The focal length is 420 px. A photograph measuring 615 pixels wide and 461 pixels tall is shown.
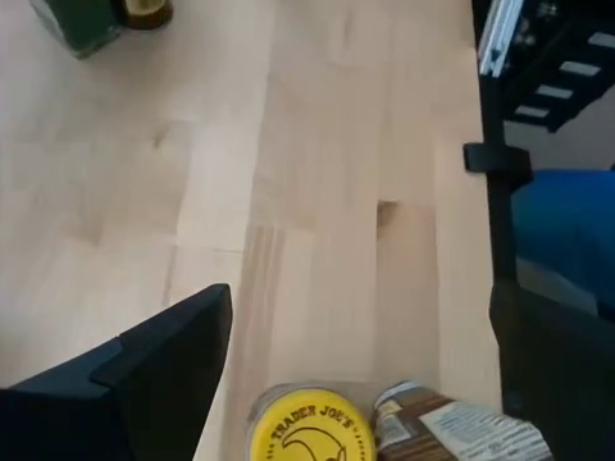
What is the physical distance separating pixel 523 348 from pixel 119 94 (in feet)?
1.046

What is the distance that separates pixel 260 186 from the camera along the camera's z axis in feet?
0.997

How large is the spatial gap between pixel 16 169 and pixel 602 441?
33.6 cm

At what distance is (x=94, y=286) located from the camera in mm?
265

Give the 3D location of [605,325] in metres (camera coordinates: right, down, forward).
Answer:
(0.057, 0.018, 0.077)

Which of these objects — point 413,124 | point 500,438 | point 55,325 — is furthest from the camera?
point 413,124

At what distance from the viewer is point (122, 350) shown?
0.069 metres

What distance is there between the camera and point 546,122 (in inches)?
22.32

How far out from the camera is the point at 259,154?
312mm

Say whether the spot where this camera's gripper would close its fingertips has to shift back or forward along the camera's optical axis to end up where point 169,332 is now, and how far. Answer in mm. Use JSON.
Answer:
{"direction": "back", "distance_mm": 32}

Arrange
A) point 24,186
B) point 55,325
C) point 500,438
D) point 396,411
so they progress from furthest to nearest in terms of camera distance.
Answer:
point 24,186 > point 55,325 > point 396,411 > point 500,438

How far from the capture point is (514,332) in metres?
0.092

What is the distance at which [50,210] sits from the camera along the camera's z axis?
277mm

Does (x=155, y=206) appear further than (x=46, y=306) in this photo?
Yes

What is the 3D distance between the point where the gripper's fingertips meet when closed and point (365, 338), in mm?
178

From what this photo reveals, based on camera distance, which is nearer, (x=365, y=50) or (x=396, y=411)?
(x=396, y=411)

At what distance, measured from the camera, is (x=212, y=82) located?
32.8 cm

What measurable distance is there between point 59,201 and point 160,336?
0.251 m

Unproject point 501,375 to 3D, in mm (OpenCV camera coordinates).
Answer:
(134, 101, 281)

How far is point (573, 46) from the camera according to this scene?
45.8cm

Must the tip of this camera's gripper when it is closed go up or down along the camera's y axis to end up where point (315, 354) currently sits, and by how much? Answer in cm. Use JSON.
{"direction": "down", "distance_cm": 6.0}

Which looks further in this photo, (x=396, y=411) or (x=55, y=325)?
(x=55, y=325)

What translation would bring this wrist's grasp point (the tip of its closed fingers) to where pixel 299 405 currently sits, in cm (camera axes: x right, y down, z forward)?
(-1.6, 4.7, 5.1)

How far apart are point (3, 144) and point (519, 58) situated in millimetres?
515

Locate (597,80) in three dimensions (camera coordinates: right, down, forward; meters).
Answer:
(0.354, -0.184, 0.494)

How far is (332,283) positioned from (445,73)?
22.0 cm

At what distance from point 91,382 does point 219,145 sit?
0.268m
